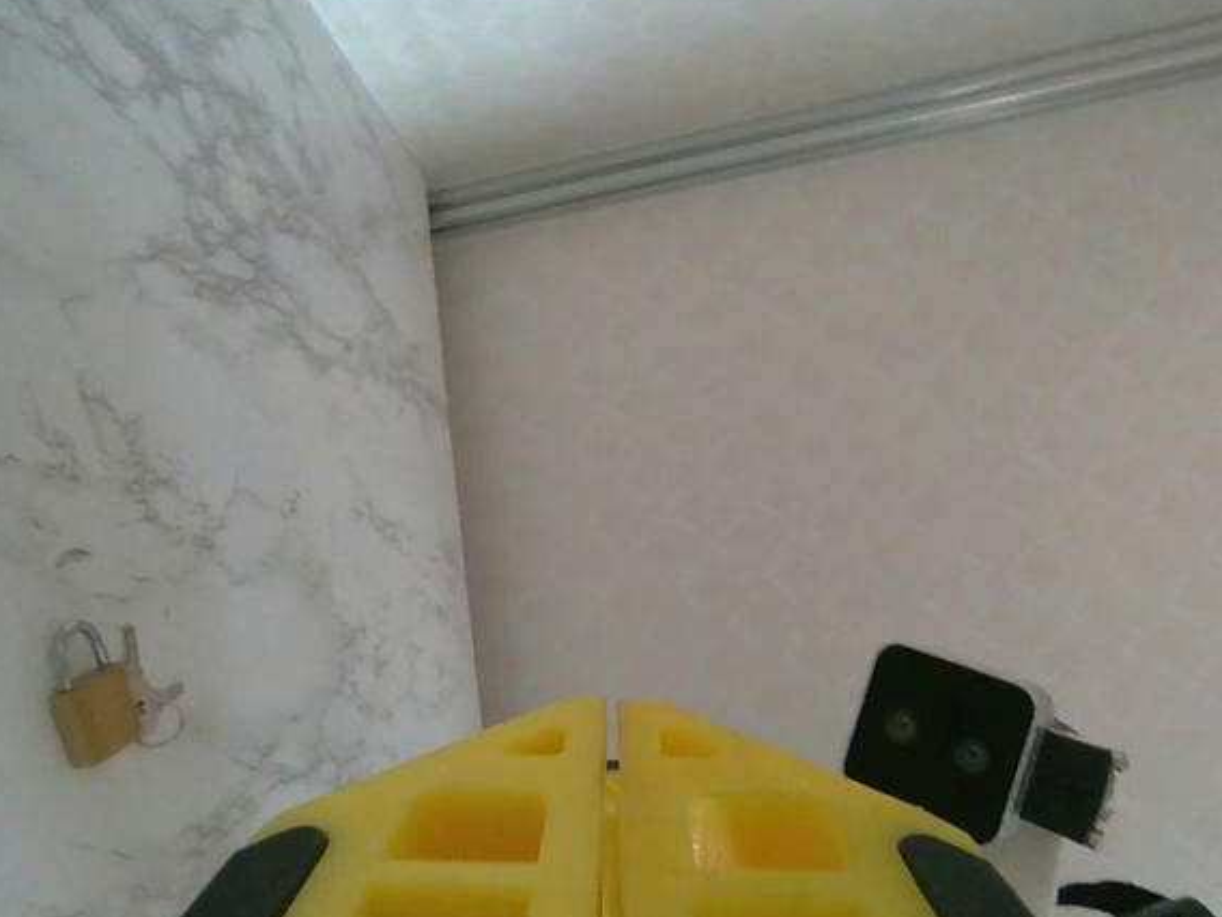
i need the depth for the padlock @ (x=93, y=704)
Give it in inches.
10.0
From end to end, how long is the padlock @ (x=93, y=704), in inches?
1.7
